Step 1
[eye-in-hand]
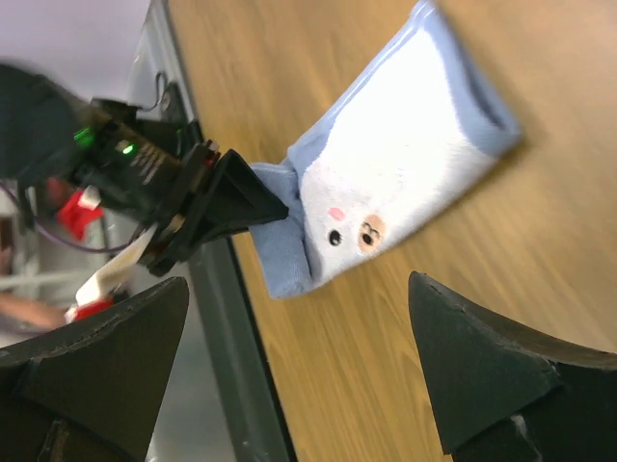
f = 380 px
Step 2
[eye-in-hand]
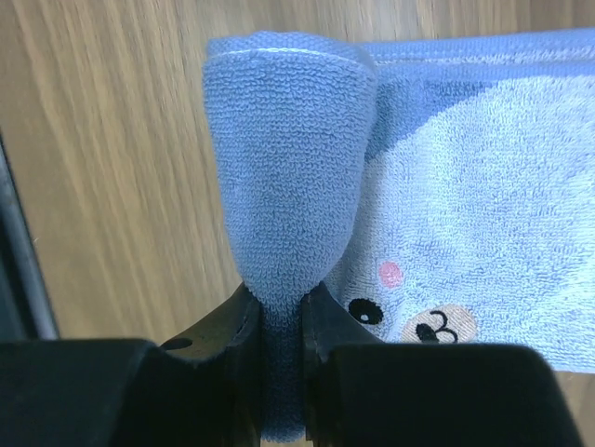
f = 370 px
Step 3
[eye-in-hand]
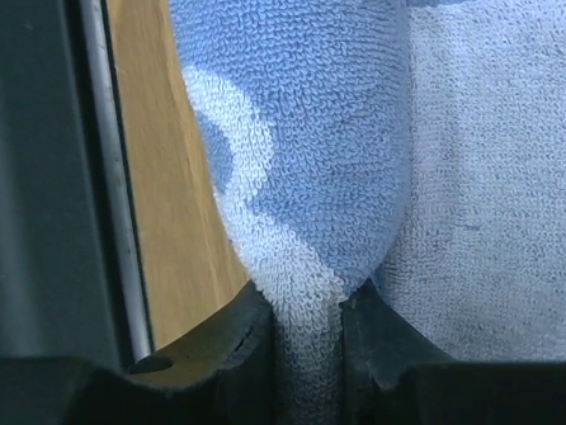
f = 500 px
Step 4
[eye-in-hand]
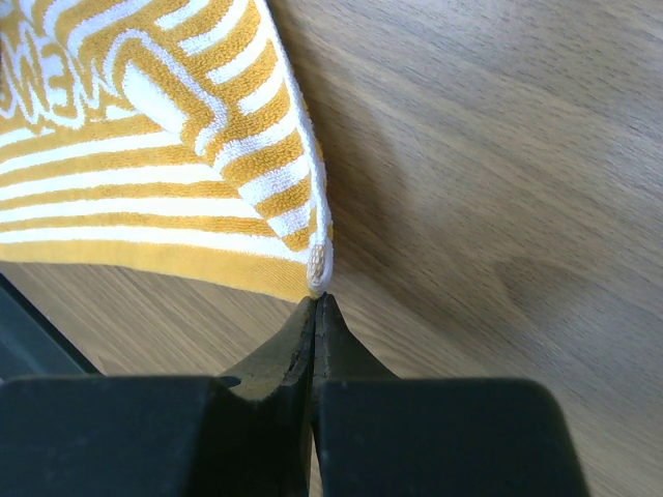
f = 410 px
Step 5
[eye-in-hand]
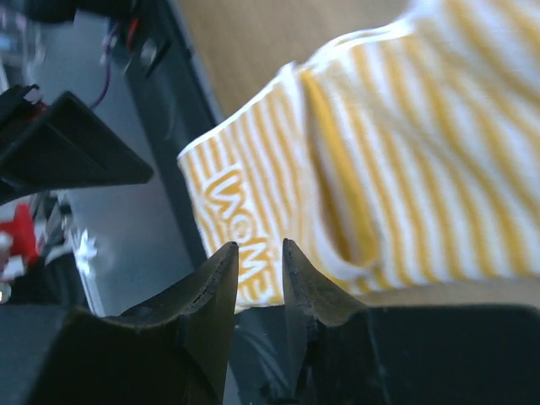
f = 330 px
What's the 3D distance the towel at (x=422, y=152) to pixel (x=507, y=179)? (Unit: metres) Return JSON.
{"value_m": 0.046}

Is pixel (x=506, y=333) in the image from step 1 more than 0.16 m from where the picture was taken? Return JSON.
{"value": false}

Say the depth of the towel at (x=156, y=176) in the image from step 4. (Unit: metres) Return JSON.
{"value_m": 0.202}

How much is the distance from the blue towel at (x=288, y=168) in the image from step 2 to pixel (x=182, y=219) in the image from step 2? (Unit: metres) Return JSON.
{"value_m": 0.076}

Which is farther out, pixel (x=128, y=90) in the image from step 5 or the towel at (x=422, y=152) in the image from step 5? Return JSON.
{"value": "pixel (x=128, y=90) in the image from step 5"}

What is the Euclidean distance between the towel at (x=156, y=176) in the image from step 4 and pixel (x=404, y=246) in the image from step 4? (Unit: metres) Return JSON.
{"value_m": 0.128}

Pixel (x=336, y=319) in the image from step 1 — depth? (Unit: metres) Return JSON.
{"value_m": 0.329}

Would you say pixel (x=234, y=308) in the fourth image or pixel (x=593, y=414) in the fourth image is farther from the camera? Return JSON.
{"value": "pixel (x=234, y=308) in the fourth image"}

